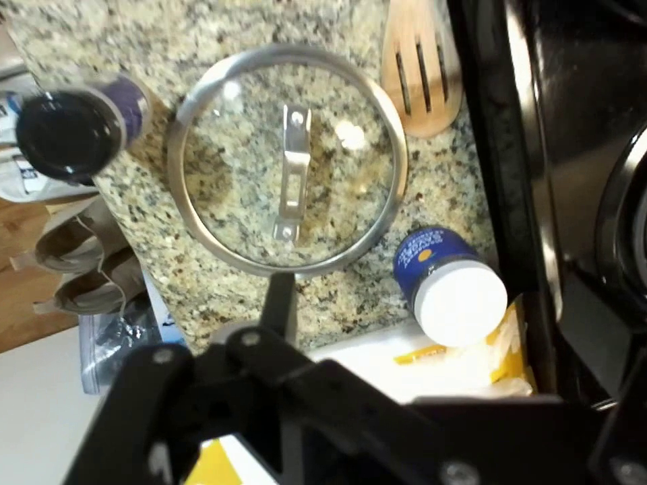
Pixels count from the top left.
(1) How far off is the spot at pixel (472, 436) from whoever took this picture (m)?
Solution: The depth is 0.084 m.
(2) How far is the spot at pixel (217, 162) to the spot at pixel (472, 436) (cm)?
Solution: approx 31.0 cm
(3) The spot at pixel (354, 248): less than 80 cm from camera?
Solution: Yes
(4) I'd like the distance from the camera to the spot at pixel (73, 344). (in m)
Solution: Estimated at 1.207 m.
